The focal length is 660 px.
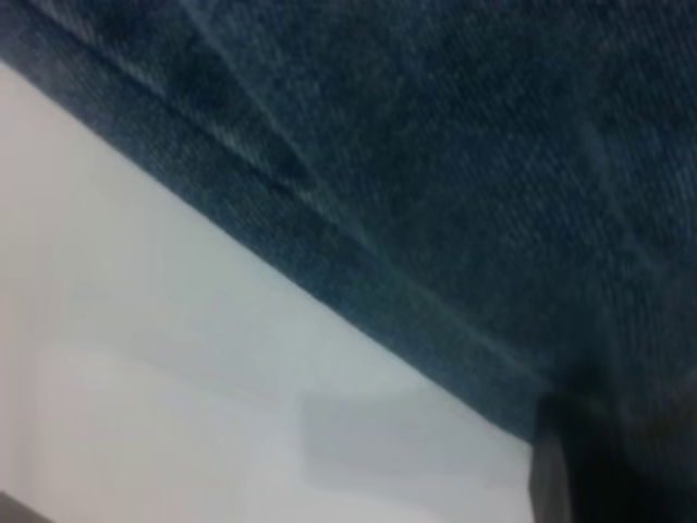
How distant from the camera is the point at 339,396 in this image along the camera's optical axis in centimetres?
13.4

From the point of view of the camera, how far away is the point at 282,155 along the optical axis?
0.369 ft

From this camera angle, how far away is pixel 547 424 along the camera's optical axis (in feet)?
0.374

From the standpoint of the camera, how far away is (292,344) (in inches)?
5.19

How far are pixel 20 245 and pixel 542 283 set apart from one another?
0.102 meters

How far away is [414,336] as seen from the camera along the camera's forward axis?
0.121 meters

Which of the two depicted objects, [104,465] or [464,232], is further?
[104,465]

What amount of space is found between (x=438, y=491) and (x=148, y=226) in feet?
0.260

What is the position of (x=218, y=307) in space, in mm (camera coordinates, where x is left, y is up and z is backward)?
(25, -8, -132)

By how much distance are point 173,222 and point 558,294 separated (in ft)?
0.234

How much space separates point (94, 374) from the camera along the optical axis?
0.472 feet

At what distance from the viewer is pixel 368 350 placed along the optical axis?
5.06 inches

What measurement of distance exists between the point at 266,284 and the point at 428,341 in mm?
33

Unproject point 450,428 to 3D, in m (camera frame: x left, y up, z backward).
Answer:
(-0.021, -0.032, -0.132)

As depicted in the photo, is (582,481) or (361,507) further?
(361,507)

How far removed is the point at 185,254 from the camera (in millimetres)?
129

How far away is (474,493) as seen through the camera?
13.6cm

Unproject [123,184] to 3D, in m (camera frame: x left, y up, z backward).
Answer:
(0.041, 0.016, -0.126)

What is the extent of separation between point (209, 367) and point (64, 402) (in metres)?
0.037

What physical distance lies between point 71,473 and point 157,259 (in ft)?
0.200
